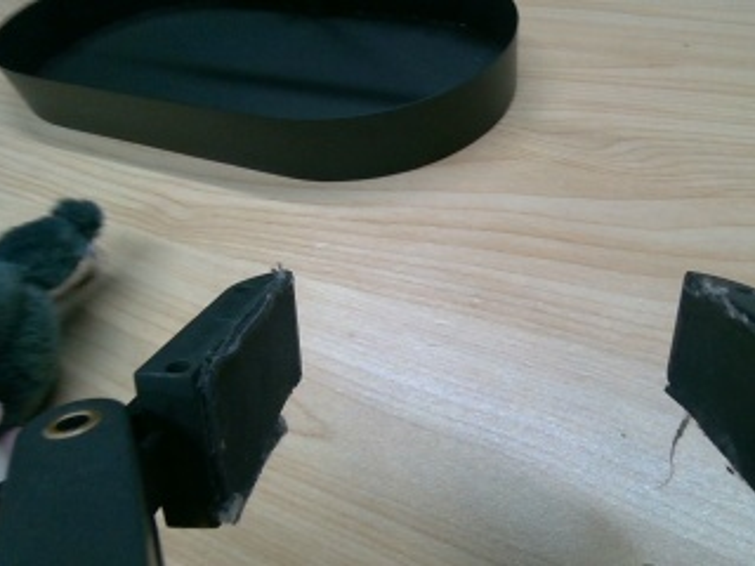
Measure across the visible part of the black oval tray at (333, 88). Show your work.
Real size ≈ 24.5 cm
Opposite edges: (17, 89), (513, 89)
Apparent size = 513 − 17 = 496 px
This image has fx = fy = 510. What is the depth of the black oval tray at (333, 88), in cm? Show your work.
Depth = focal length × real size / apparent size = 510 × 24.5 / 496 = 25.2 cm
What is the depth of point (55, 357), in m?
0.15
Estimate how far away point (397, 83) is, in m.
0.26
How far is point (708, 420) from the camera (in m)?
0.09
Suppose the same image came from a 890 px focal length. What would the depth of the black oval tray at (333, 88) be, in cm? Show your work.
Depth = focal length × real size / apparent size = 890 × 24.5 / 496 = 44.0 cm
